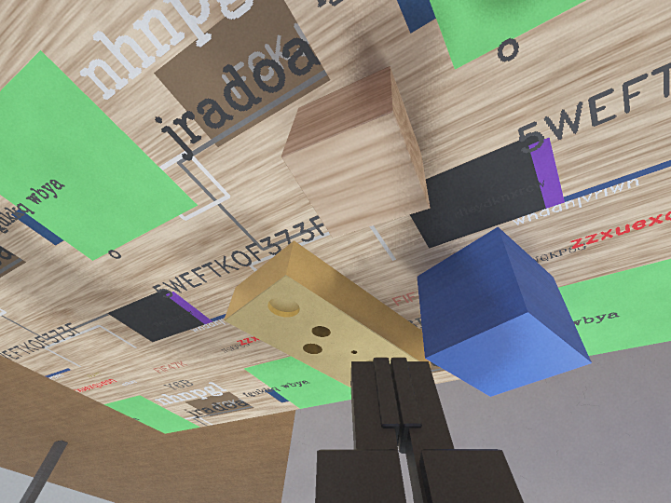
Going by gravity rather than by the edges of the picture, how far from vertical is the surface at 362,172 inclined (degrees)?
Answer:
About 90°.
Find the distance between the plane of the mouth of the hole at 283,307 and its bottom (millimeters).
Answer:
About 4 millimeters.
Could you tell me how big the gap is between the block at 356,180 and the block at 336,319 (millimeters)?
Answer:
About 50 millimeters.
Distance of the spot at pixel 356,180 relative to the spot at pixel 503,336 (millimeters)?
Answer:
About 105 millimeters.
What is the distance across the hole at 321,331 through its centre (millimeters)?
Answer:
About 12 millimeters.
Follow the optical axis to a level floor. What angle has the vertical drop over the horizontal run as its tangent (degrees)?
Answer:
About 46°.
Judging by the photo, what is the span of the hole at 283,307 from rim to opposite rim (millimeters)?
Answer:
About 19 millimeters.
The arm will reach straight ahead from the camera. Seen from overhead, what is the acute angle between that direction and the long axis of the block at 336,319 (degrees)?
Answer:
About 51°.
